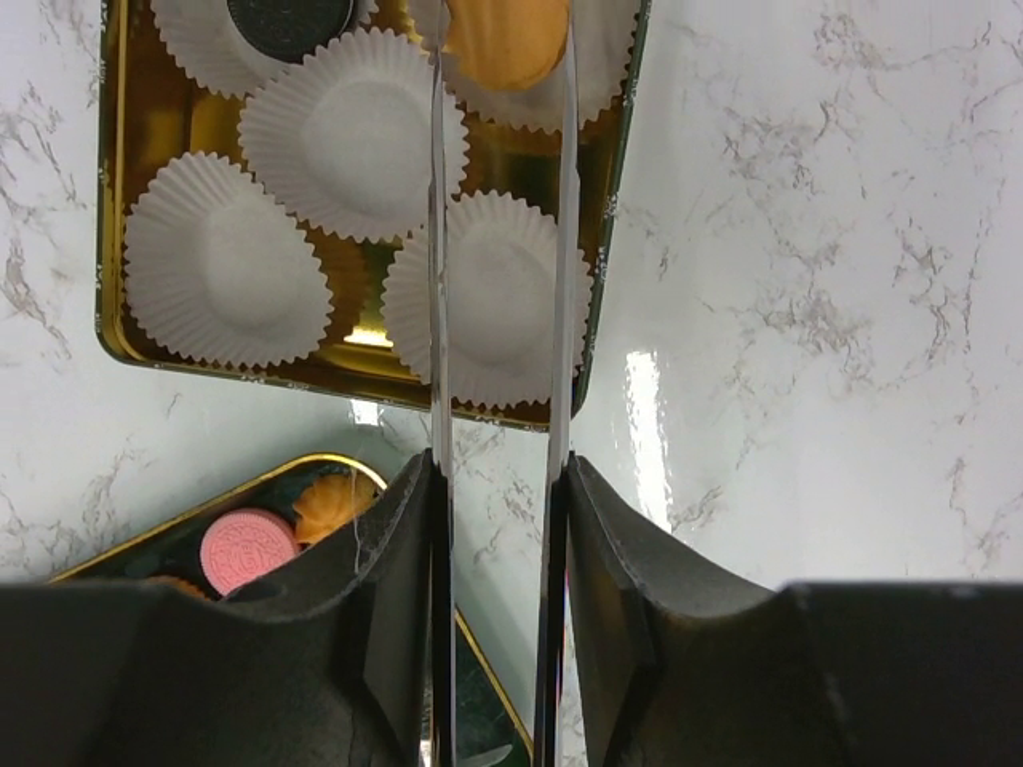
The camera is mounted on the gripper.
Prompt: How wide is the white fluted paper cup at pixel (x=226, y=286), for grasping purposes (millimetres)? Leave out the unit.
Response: 78

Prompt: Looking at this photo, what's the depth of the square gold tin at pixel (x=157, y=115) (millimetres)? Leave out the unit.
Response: 222

